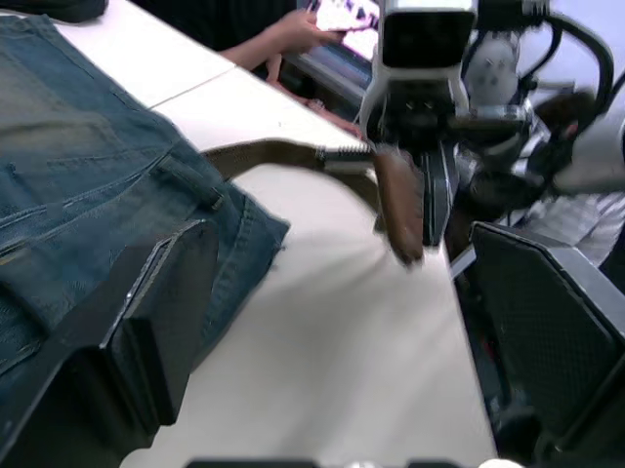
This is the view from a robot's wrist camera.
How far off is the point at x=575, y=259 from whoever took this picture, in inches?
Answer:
About 2.8 inches from the camera.
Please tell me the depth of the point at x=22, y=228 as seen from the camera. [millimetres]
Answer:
Somewhere near 183 millimetres.
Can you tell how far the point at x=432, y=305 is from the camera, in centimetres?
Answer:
Around 34.5 centimetres.
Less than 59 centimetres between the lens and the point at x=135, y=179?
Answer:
Yes.
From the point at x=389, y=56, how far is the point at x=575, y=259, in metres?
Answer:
About 0.164 metres.
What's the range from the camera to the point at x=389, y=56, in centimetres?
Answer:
About 20.2 centimetres from the camera.
